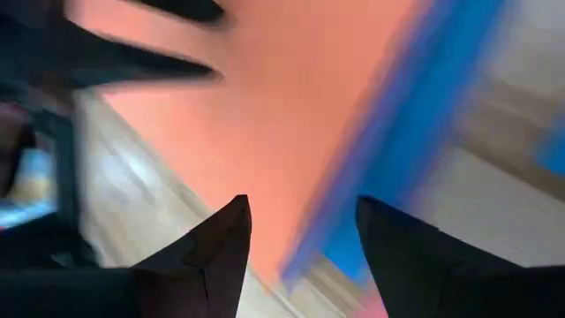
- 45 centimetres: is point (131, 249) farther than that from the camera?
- no
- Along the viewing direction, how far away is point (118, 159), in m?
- Looks like 0.28 metres.
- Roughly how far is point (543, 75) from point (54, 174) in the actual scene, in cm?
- Approximately 49 centimetres.
